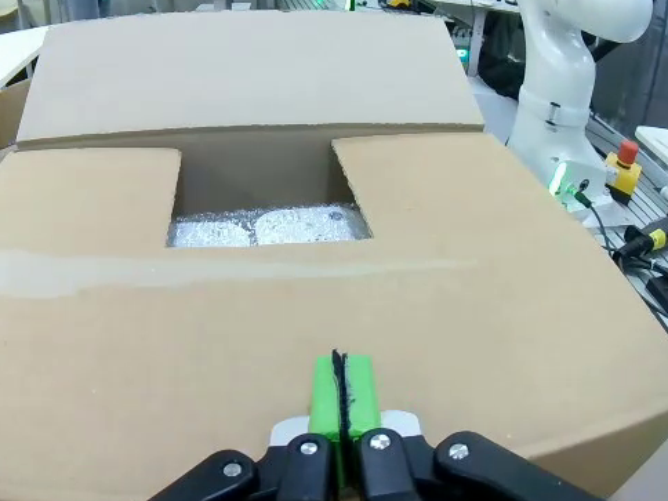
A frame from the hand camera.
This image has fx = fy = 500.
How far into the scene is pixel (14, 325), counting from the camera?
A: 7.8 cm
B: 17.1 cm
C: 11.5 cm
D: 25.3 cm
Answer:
B
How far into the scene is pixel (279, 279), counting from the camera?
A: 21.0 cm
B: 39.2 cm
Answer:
A
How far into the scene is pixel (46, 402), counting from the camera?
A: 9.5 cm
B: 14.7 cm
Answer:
B
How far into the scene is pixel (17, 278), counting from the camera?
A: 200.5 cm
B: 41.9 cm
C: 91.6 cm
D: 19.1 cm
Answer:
D
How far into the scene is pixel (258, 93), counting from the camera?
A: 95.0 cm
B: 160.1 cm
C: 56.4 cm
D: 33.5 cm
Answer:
D
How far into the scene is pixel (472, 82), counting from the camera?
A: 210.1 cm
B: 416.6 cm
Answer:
A
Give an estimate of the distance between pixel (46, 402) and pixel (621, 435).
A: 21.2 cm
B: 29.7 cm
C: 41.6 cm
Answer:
A
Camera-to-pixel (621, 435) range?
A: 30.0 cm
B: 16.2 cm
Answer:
B
